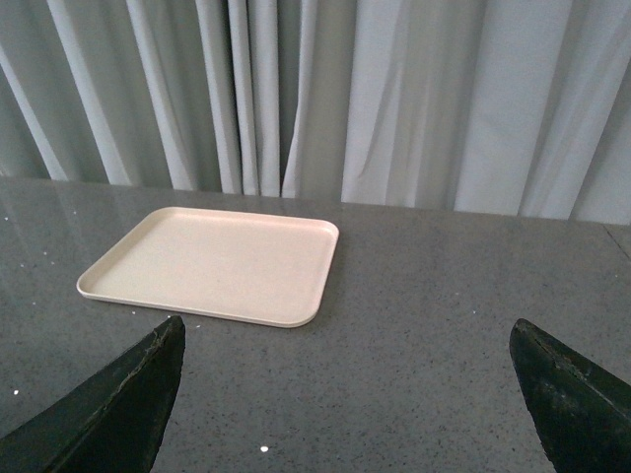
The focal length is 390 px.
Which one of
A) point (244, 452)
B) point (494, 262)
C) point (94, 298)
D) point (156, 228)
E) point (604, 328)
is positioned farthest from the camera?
point (156, 228)

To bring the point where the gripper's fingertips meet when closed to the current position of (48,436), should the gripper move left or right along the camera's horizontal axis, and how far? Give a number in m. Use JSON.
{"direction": "left", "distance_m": 0.050}

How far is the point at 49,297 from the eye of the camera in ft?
1.589

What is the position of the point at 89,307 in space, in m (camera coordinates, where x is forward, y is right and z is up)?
(0.467, -0.271, -0.080)

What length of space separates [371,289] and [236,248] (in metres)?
0.207

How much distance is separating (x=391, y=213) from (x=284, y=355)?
0.355m

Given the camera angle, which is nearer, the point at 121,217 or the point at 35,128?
the point at 121,217

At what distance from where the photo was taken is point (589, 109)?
52.1cm

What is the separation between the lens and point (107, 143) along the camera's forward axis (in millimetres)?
724

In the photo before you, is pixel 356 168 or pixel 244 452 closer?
pixel 244 452

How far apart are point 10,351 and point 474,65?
0.669 metres

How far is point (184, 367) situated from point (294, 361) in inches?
4.31

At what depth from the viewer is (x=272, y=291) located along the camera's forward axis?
49.1cm

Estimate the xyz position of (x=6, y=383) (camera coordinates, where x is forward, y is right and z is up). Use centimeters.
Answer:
(37.5, -29.8, -13.8)

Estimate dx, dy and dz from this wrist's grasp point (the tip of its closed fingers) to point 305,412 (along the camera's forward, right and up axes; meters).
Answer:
(0.247, -0.017, -0.130)

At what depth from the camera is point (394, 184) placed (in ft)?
2.156

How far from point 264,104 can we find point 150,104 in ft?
0.757

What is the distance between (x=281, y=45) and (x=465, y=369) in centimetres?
49.8

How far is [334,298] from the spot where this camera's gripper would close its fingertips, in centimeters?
38.4

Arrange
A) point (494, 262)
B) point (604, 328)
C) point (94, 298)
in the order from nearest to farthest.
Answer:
point (604, 328) → point (94, 298) → point (494, 262)

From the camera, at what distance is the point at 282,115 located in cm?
63.6

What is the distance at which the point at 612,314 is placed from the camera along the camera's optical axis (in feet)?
1.483

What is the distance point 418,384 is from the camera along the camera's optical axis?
37.2 centimetres

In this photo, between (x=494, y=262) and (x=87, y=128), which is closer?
(x=494, y=262)

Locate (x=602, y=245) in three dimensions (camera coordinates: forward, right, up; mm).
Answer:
(579, 428, -7)

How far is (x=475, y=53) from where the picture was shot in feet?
1.769

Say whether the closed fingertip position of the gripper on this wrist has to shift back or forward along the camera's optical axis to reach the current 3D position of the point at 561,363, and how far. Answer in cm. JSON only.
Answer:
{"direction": "back", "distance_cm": 1.9}
